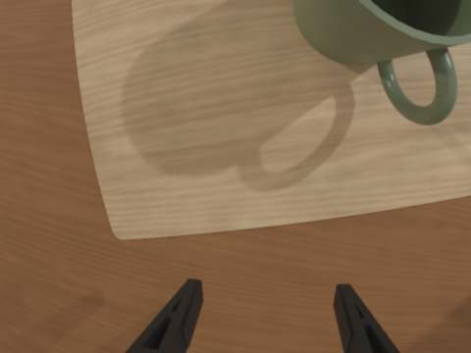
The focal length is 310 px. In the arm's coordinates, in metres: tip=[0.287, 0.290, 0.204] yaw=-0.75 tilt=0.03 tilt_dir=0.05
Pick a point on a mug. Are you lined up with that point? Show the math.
Mug: at (385, 36)
Spot straight below the gripper: (268, 202)
Offset right in the picture ~ 0.040 m
Offset up in the picture ~ 0.102 m
Picture right, in the arm's axes = (cos(yaw), sin(yaw)) = (cos(-0.75), sin(-0.75)) = (0.732, -0.682)
Picture up, in the arm's axes = (-sin(yaw), cos(yaw)) = (0.682, 0.732)
Move = offset right * picture right + offset up * picture up = 0.040 * (0.732, -0.682) + 0.102 * (0.682, 0.732) = (0.099, 0.047) m
Goal = tip + move = (0.287, 0.290) + (0.099, 0.047) = (0.386, 0.337) m
Distance to move = sqrt(0.099**2 + 0.047**2) = 0.110 m
Lined up (within 0.02 m)? 0.110 >= 0.02, so no
